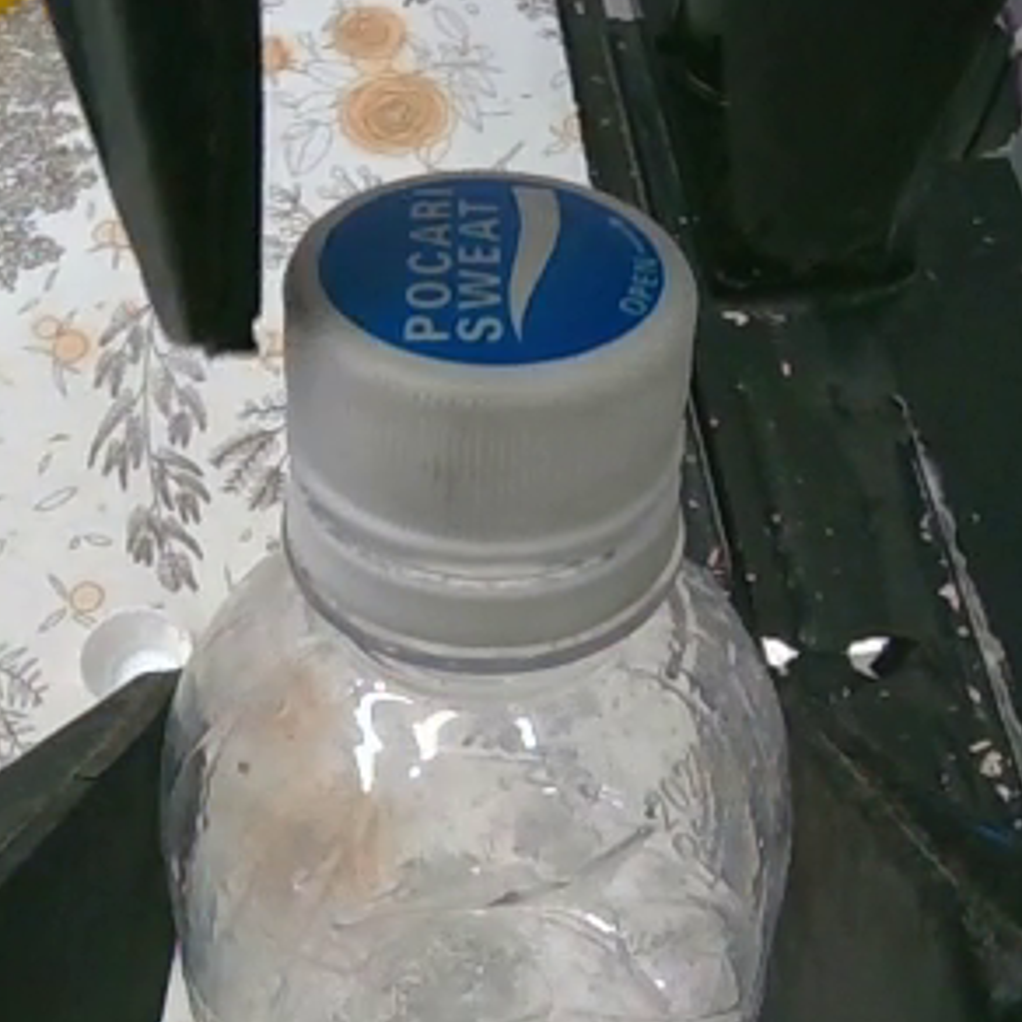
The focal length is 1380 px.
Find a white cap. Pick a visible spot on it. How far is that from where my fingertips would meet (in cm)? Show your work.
Where the fingertips would meet: pixel (477, 718), depth: about 14.9 cm
White cap: pixel (491, 327), depth: about 9.2 cm
Forward = object depth - fingertip depth = 9.2 - 14.9 = -5.7 cm
Right of the fingertips: about 0.1 cm
Down from the fingertips: about -3.3 cm
Distance = sqrt(forward^2 + right^2 + down^2) = sqrt((-5.7)^2 + 0.1^2 + (-3.3)^2) = 6.6 cm
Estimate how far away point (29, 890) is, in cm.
9.7
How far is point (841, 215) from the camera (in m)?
0.103
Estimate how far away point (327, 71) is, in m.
0.493
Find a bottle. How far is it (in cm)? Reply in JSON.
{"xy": [484, 768], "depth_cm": 10.9}
